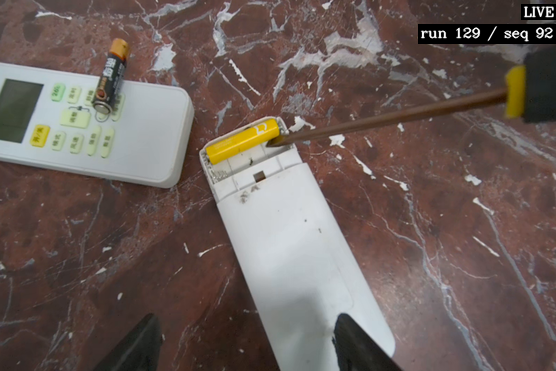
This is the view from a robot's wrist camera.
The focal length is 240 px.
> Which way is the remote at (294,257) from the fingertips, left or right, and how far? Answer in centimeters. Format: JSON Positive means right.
{"right_cm": 2.4}
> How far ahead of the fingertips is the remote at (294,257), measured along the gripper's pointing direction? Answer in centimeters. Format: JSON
{"answer_cm": 2.9}
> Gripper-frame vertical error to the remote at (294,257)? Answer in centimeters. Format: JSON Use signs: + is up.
{"up_cm": 1.0}
